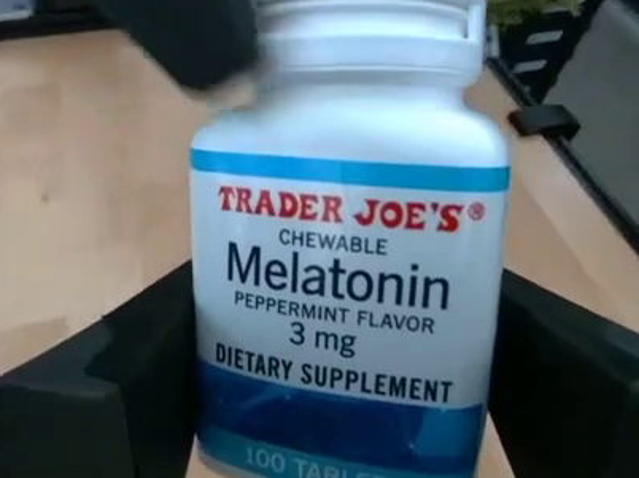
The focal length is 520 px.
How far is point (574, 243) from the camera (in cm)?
35.5
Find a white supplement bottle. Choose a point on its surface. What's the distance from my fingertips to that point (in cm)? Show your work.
Where the fingertips would meet: pixel (334, 287), depth: about 11.0 cm
White supplement bottle: pixel (352, 169), depth: about 7.3 cm
Ahead = object depth - fingertip depth = 7.3 - 11.0 = -3.7 cm
Right of the fingertips: about -0.1 cm
Down from the fingertips: about -2.3 cm
Distance = sqrt(ahead^2 + right^2 + down^2) = sqrt((-3.7)^2 + (-0.1)^2 + (-2.3)^2) = 4.4 cm
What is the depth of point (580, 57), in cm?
192.3
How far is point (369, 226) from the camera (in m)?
0.073
